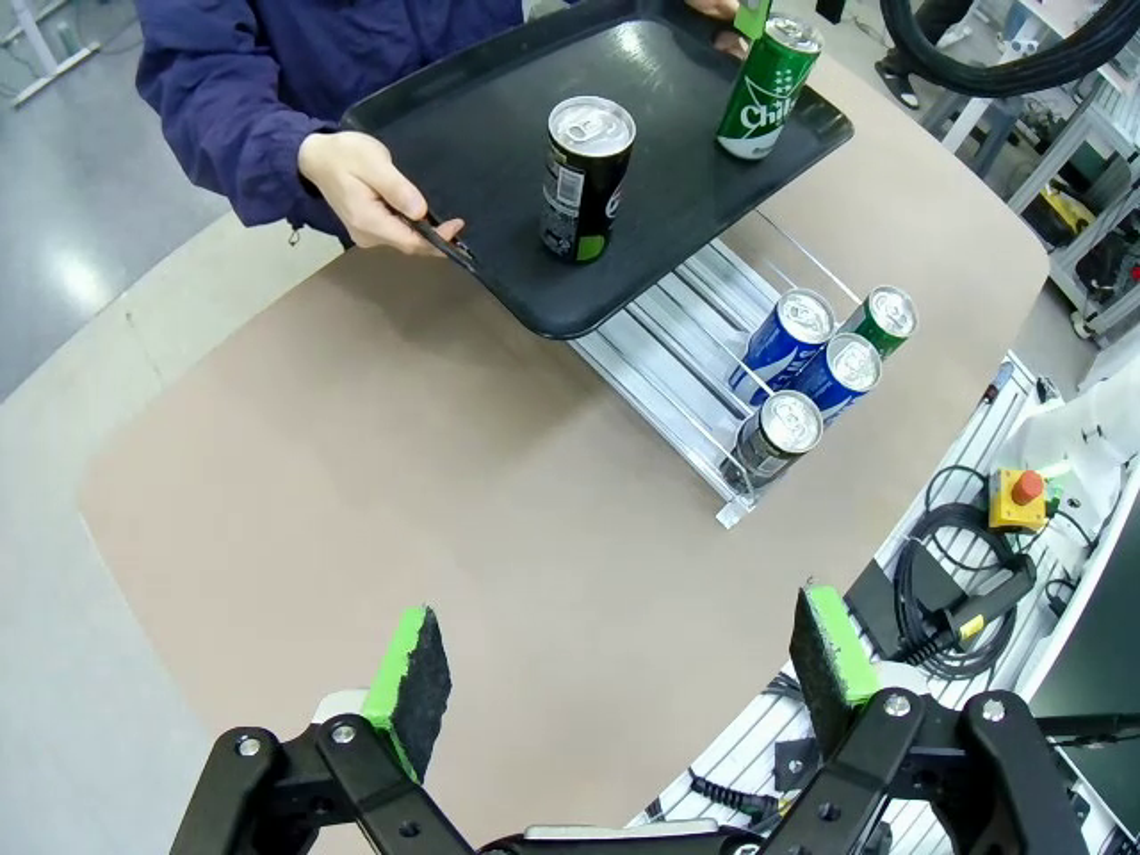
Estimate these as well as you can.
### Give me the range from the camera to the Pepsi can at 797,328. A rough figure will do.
49 cm

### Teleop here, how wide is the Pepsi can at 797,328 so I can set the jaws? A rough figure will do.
5 cm

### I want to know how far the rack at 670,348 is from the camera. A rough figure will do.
63 cm

